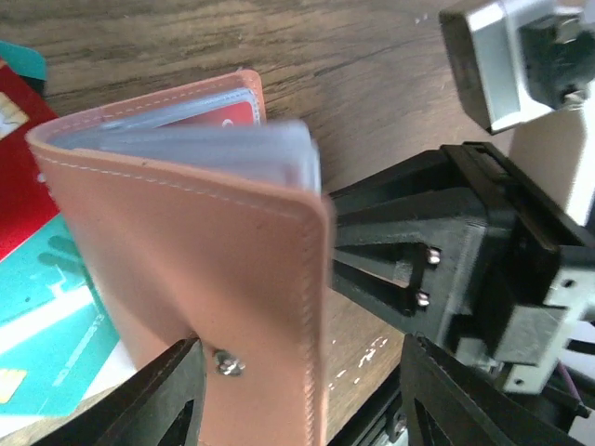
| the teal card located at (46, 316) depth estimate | 0.111 metres. |
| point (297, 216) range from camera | 0.060 metres. |
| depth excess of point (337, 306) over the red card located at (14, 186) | 0.150 metres. |
